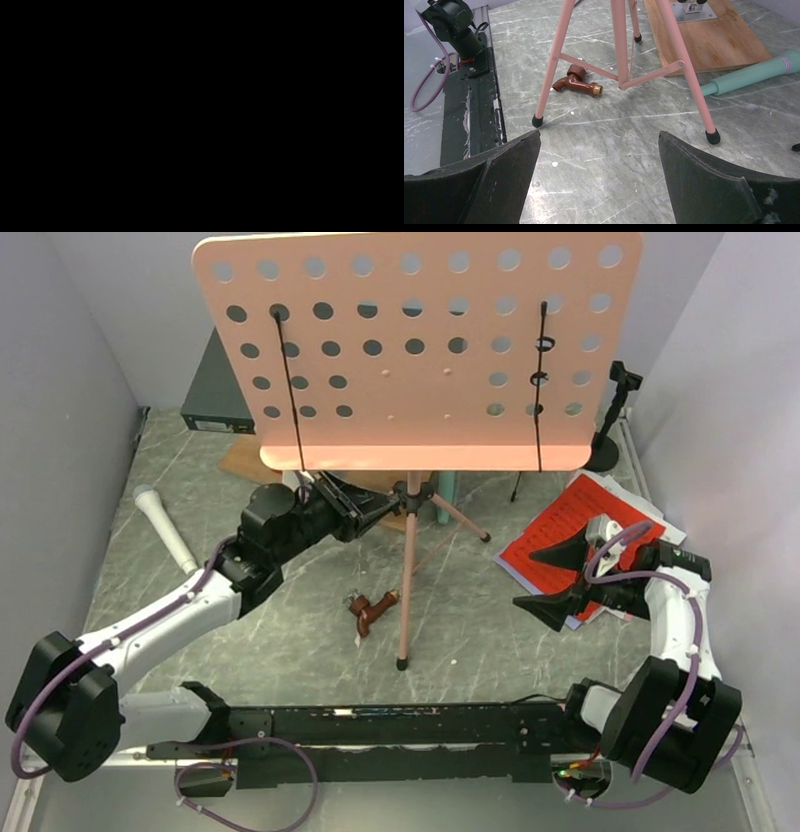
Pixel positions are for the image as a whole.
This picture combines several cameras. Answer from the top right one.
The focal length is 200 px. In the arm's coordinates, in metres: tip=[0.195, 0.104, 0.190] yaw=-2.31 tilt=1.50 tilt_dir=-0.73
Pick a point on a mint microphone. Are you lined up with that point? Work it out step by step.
Mint microphone: at (750, 77)
Where the gripper would land if lowered straight down: (616, 197)
Error right in the picture ≈ 0.254 m
Error up in the picture ≈ 0.196 m
Picture right, in the arm's axes = (cos(yaw), sin(yaw)) = (cos(-2.31), sin(-2.31)) = (-0.674, -0.739)
Picture up, in the arm's axes = (-sin(yaw), cos(yaw)) = (0.739, -0.674)
Move = error right × picture right + error up × picture up = 0.254 × (-0.674, -0.739) + 0.196 × (0.739, -0.674) = (-0.026, -0.320) m
Goal = tip + move = (0.195, 0.104) + (-0.026, -0.320) = (0.169, -0.216) m
Length of the move = √((-0.026)² + (-0.320)²) = 0.321 m
Lined up (within 0.02 m)? 0.321 ≥ 0.02, so no
